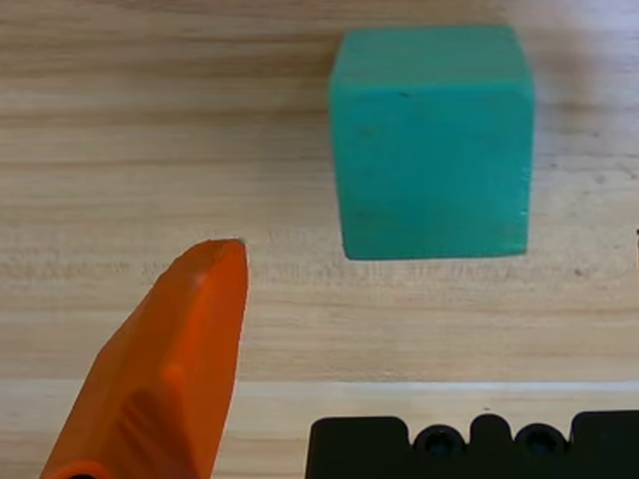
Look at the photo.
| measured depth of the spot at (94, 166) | 193 mm. |
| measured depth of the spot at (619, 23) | 153 mm. |
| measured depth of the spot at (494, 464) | 74 mm. |
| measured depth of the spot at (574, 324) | 202 mm. |
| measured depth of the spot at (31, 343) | 231 mm. |
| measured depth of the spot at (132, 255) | 207 mm. |
